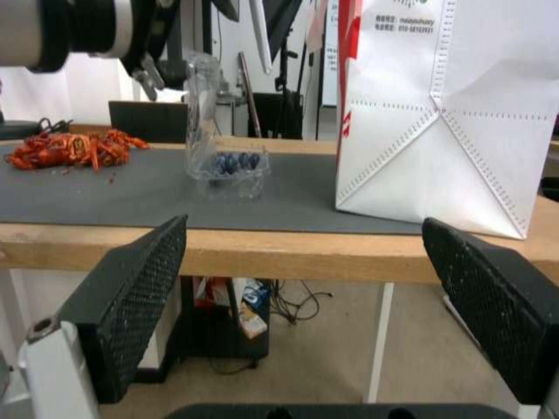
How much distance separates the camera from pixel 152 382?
3.578 feet

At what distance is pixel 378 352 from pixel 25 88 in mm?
1309

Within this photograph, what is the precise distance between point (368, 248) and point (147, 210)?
0.244 meters

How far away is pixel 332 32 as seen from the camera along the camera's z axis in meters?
2.452

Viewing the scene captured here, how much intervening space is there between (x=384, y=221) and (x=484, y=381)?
1267mm

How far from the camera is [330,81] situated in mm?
2744

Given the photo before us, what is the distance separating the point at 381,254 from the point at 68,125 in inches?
37.06

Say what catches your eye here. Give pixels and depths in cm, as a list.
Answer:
- bag (448,117): 29.7 cm

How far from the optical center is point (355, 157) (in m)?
0.324

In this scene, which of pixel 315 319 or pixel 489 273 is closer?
pixel 489 273

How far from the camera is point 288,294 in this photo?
5.189ft

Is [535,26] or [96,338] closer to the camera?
[96,338]

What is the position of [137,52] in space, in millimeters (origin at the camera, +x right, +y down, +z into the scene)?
(-124, -104, 242)

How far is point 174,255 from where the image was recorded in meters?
0.106

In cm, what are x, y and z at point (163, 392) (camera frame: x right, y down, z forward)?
(-44.2, 50.8, 105.7)

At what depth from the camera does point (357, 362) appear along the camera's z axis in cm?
122.6

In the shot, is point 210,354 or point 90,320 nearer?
point 90,320

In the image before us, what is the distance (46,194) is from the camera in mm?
358
